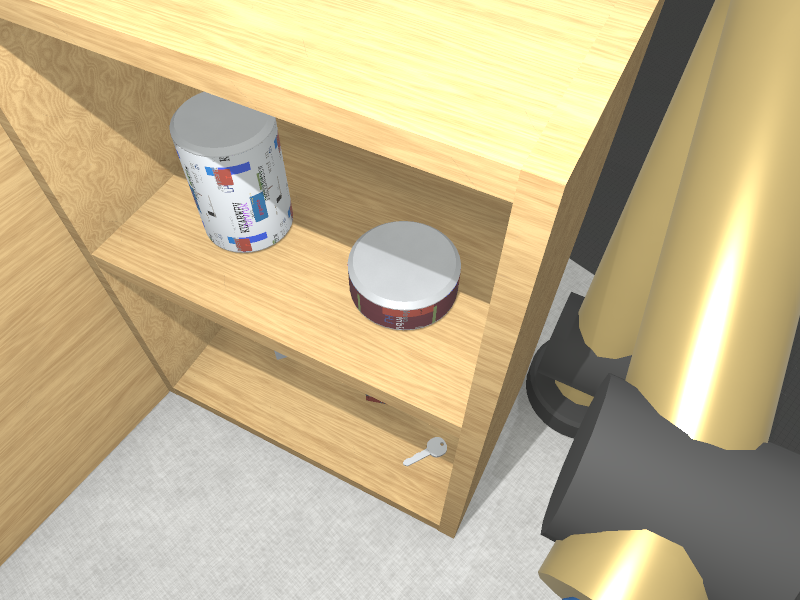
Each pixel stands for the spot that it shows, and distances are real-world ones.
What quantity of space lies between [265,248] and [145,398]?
28.2 centimetres

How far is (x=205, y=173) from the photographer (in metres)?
0.436

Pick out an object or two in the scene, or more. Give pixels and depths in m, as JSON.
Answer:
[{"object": "key", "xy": [430, 450], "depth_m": 0.656}]

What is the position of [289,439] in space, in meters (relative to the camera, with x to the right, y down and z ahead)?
(-0.118, 0.149, 0.665)

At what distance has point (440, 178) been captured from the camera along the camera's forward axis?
0.535 meters

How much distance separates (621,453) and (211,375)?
0.528 m

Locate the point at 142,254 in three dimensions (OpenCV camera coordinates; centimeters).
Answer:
(-21.0, -3.7, 50.8)

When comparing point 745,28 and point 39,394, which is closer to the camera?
point 745,28

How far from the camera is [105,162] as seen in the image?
0.483 m

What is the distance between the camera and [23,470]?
568mm

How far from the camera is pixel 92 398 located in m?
0.603

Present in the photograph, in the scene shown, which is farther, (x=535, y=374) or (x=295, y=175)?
(x=535, y=374)

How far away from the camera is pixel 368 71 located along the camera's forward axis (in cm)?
26.6

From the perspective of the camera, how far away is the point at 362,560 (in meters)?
0.612

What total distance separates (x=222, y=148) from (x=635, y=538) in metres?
0.339

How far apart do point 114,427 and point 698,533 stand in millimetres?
577

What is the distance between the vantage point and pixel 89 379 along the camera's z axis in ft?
1.927
